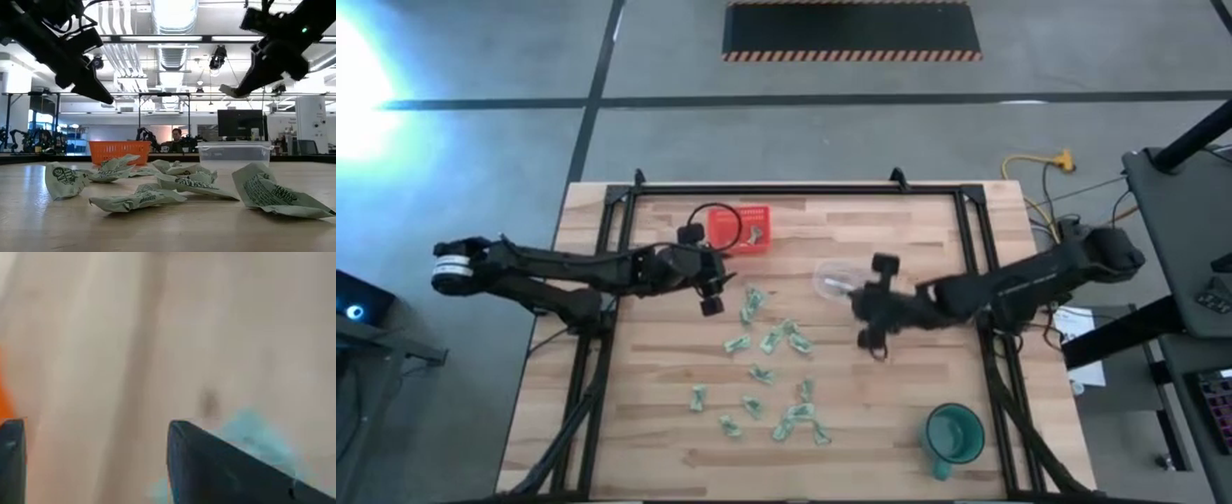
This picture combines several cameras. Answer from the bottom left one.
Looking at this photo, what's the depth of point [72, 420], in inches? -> Somewhere near 10.3 in.
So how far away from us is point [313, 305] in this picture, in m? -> Estimated at 0.276 m.
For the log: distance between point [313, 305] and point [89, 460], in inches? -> My estimate is 5.8 in.
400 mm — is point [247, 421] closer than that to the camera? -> Yes
